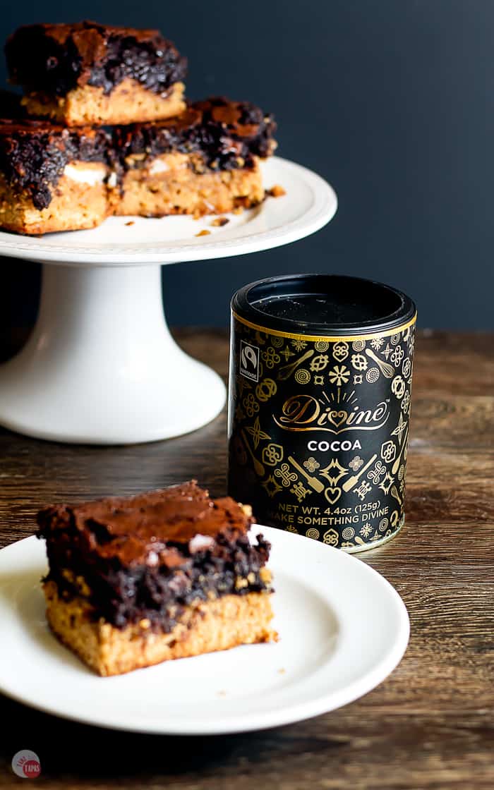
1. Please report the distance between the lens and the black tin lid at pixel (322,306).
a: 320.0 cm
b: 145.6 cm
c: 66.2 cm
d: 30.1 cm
c
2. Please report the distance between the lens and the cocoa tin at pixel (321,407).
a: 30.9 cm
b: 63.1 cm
b
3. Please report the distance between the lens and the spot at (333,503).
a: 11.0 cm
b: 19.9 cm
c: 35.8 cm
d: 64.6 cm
d
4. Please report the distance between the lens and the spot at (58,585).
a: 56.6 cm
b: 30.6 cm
a
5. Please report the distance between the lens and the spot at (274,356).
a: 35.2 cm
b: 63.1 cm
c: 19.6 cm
b
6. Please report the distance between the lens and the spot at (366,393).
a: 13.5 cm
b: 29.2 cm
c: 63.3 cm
c
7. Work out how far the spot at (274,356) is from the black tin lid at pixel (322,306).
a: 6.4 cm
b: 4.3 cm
b
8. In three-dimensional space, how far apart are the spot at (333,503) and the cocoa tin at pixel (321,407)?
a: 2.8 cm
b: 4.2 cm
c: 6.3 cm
b
